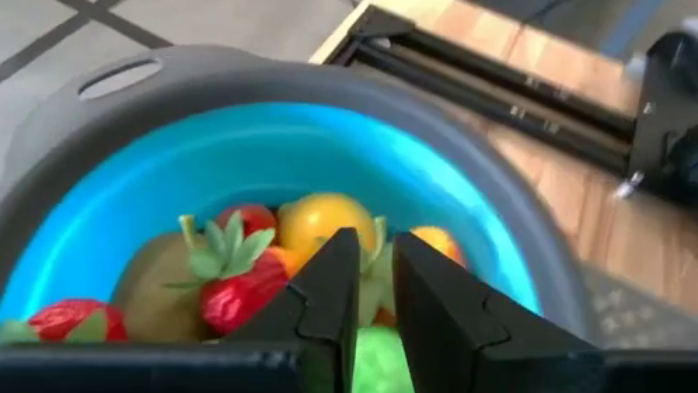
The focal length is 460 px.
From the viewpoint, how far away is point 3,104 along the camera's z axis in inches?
57.70

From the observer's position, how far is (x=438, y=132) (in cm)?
18.6

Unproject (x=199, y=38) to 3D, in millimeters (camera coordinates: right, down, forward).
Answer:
(-589, -622, 1745)

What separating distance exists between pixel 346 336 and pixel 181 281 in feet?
0.378

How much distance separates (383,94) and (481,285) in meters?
0.127

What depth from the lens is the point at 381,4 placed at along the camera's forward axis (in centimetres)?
56.3

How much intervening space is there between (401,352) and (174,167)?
11.6cm

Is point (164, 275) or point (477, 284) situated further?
point (164, 275)

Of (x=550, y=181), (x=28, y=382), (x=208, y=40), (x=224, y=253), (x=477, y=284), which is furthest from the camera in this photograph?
(x=208, y=40)

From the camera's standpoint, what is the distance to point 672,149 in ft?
1.473

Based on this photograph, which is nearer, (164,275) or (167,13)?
(164,275)

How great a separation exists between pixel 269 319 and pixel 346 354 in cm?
1.3

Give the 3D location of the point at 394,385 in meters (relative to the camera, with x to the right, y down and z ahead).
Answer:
(0.014, 0.057, 0.140)

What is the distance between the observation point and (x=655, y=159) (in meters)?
0.450

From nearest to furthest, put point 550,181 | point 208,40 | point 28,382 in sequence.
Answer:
point 28,382
point 550,181
point 208,40

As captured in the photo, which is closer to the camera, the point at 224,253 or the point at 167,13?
the point at 224,253

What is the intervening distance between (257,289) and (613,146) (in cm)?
45.5

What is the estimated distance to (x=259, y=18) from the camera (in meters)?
1.849

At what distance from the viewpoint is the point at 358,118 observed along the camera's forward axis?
197 millimetres

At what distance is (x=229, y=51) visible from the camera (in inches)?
7.63

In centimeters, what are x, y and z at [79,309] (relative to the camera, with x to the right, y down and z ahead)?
(-8.2, 3.4, 13.5)

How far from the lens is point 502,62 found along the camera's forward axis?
512 mm

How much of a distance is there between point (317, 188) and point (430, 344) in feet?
0.447
